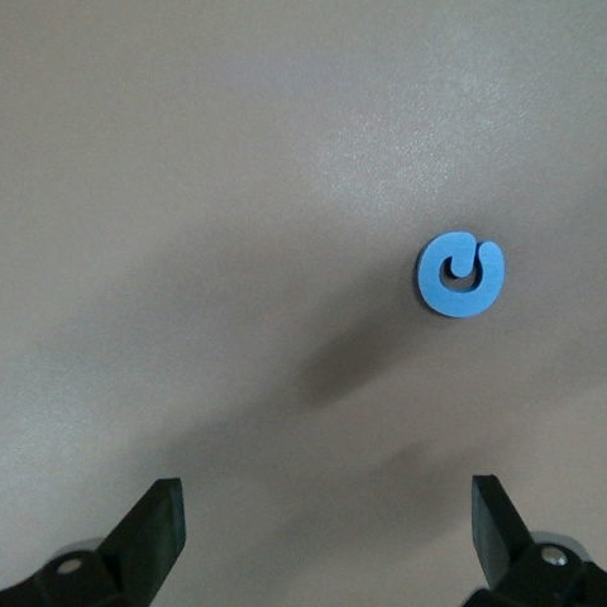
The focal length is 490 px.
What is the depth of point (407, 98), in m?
0.17
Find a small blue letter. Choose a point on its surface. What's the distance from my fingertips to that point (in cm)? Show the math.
Where the fingertips would meet: pixel (328, 483), depth ≈ 16.4 cm
Small blue letter: pixel (454, 249), depth ≈ 17.8 cm
Forward = object depth − fingertip depth = 17.8 − 16.4 = 1.4 cm
Right of the fingertips ≈ 4.5 cm
Down from the fingertips ≈ -8.0 cm
Straight-line distance = √(forward² + right² + down²) = √(1.4² + 4.5² + (-8.0)²) = 9.3 cm
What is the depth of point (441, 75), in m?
0.17
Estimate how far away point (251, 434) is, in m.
0.20
